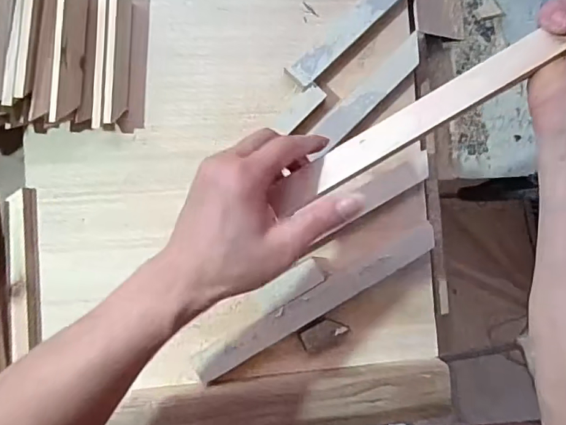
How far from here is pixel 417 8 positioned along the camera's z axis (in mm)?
547

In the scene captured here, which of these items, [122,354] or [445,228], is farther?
[445,228]

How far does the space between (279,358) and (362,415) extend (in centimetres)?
10.4

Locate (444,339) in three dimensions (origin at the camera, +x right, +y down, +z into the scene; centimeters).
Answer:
(48.5, 38.1, 140.6)

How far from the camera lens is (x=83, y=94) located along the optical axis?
49.2cm

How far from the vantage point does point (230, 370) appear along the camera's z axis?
509 mm

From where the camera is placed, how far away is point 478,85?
349 mm

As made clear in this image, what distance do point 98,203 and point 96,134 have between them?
7.4 cm

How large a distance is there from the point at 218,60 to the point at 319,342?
32.8cm

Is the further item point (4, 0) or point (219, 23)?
point (219, 23)

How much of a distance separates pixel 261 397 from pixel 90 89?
362 mm

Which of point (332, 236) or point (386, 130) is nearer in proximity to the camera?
point (386, 130)

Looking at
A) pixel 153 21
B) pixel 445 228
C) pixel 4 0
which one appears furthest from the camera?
pixel 445 228

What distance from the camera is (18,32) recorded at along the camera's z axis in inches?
18.39

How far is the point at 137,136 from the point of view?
0.515m

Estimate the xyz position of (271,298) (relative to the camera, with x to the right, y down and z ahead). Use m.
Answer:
(-0.011, 0.090, 0.503)

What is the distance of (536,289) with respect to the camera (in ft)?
1.138

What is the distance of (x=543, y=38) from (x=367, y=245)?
0.876 ft

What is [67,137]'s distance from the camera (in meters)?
0.513

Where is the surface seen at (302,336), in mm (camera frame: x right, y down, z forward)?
(21, 132, 509)

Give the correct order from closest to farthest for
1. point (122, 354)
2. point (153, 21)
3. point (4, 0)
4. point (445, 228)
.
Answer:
1. point (122, 354)
2. point (4, 0)
3. point (153, 21)
4. point (445, 228)

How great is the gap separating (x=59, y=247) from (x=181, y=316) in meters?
0.245

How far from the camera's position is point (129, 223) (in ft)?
1.701
